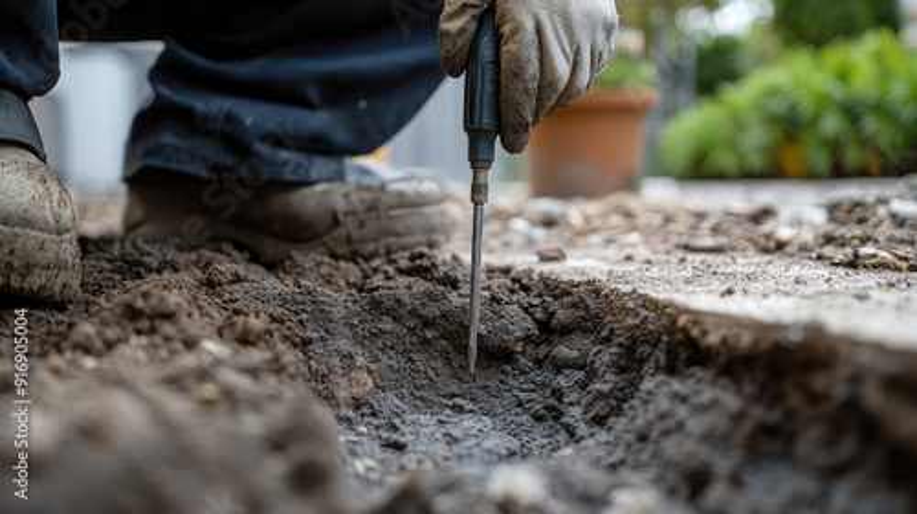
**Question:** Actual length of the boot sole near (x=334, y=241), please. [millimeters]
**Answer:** 294

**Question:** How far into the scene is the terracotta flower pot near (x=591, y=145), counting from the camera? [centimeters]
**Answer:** 169.7

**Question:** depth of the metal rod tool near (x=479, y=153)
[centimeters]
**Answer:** 81.4

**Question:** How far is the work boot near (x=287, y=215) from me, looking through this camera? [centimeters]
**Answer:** 96.6

